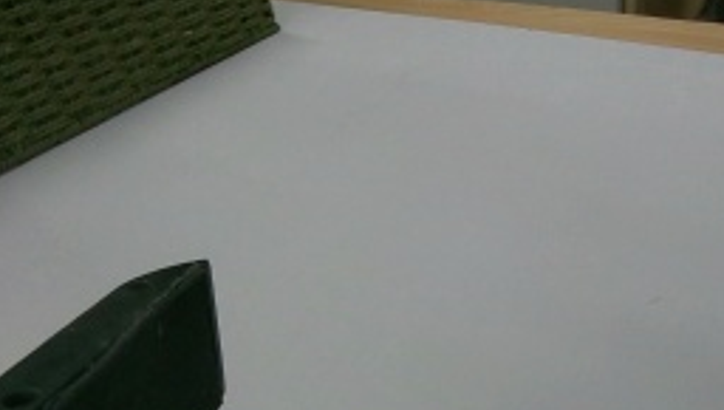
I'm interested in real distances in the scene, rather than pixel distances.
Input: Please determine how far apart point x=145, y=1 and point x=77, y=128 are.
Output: Around 0.104 m, point to point.
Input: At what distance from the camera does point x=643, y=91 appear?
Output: Maybe 0.350 m.
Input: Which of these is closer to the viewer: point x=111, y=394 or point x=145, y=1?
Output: Point x=111, y=394.
